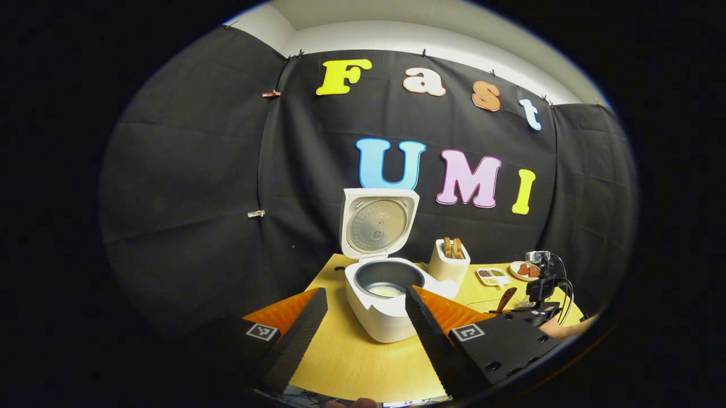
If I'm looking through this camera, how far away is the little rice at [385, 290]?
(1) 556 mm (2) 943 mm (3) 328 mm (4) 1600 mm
(1) 556 mm
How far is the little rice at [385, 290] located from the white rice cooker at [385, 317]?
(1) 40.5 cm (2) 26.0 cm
(2) 26.0 cm
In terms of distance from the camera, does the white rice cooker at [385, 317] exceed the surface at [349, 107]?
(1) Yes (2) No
(2) No
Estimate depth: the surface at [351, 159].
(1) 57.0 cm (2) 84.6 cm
(2) 84.6 cm
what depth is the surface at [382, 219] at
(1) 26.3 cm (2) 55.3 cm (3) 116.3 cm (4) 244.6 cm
(2) 55.3 cm
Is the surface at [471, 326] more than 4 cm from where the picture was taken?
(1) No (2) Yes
(2) Yes
